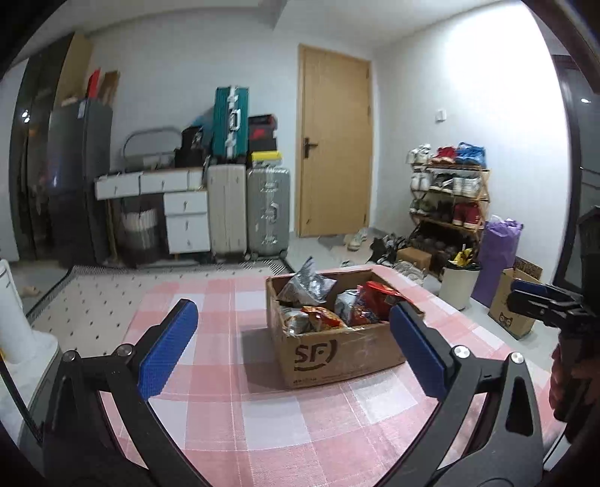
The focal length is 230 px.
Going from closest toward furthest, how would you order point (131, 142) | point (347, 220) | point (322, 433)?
point (322, 433), point (131, 142), point (347, 220)

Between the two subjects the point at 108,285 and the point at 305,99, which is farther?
the point at 305,99

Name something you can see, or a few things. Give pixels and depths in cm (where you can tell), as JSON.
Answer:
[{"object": "purple bag", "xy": [495, 259]}, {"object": "brown cardboard box", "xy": [338, 356], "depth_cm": 29.6}, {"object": "red bag", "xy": [379, 296], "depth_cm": 37.5}, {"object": "white bin", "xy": [459, 285], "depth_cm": 141.4}, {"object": "pink checked tablecloth", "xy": [233, 378], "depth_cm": 32.1}, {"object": "wooden door", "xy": [334, 142], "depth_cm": 276.6}]

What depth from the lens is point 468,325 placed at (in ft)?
1.331

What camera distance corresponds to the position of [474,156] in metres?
1.593

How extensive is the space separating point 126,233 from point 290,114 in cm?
219.0

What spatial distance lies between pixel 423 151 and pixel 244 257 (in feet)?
7.481

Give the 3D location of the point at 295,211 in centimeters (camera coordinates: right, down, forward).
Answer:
(1.7, -32.6, 285.4)

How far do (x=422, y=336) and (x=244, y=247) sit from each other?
6.642 ft

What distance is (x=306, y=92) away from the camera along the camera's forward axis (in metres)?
2.444

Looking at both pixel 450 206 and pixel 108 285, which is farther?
pixel 450 206

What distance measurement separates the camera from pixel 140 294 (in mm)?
1559

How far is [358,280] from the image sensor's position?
47.0cm

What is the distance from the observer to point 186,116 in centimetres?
205.1

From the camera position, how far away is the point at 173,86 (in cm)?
191.6

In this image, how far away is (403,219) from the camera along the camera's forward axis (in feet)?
9.363

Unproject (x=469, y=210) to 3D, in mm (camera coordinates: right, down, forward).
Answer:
(1674, -264, 1719)

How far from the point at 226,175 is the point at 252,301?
1524mm
